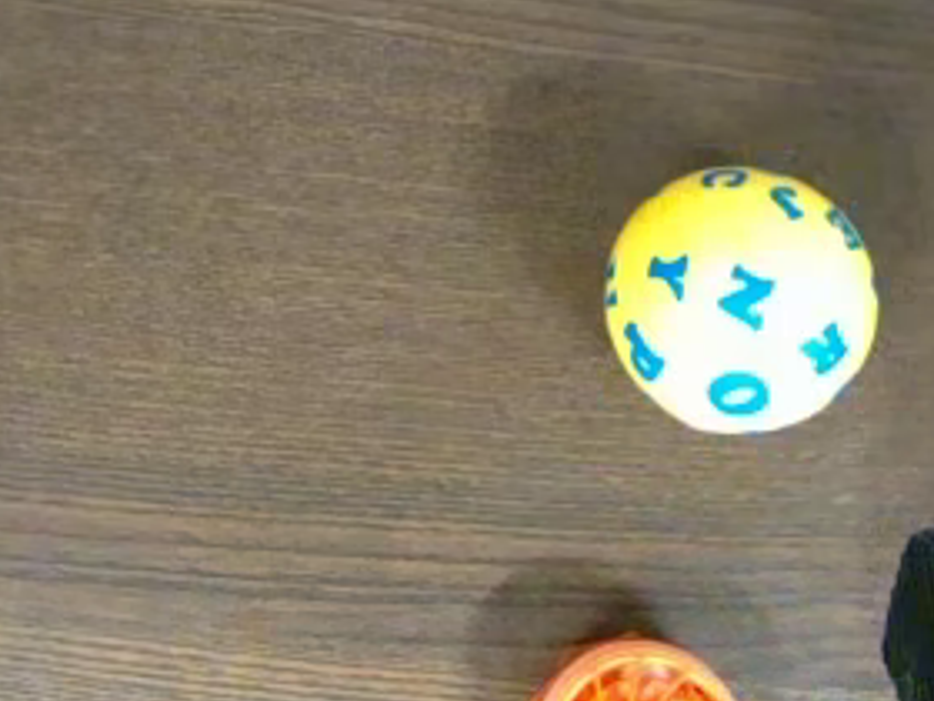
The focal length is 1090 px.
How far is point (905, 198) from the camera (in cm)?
31.6
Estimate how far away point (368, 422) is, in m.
0.301
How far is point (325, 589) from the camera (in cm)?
29.1
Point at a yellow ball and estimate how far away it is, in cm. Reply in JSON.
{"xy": [742, 305], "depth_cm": 24.5}
